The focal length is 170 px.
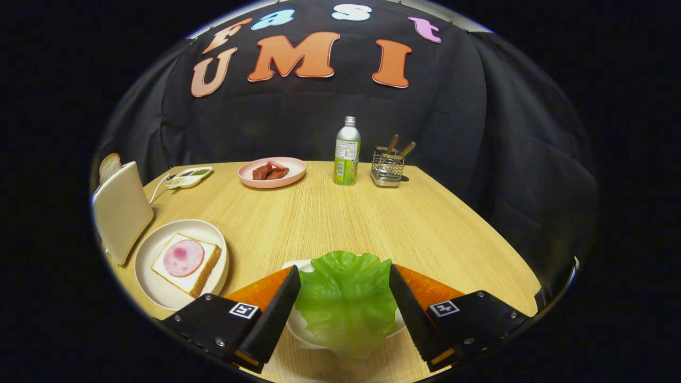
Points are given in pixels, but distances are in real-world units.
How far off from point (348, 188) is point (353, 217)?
0.453 feet

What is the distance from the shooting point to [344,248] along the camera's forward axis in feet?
0.829

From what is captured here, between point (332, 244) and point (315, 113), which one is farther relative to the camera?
point (315, 113)

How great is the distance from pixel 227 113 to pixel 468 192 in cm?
120.6

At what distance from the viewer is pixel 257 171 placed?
0.454m

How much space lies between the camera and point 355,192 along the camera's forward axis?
43.1 cm

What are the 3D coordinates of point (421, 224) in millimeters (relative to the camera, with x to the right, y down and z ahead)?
(154, 59, 323)

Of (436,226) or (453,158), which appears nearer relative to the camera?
(436,226)

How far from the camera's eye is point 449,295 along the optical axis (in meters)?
0.078

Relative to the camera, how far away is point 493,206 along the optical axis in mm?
564

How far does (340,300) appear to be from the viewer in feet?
0.487

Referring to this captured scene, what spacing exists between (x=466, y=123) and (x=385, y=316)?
839 mm

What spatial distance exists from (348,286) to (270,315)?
110 millimetres

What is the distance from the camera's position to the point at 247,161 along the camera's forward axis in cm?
70.4

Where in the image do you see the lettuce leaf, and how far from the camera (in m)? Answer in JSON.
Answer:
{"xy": [346, 298], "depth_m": 0.151}

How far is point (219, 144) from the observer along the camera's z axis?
646mm

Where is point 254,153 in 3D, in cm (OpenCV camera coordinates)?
(-40.9, -23.1, 68.8)

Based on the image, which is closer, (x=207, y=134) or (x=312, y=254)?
(x=312, y=254)
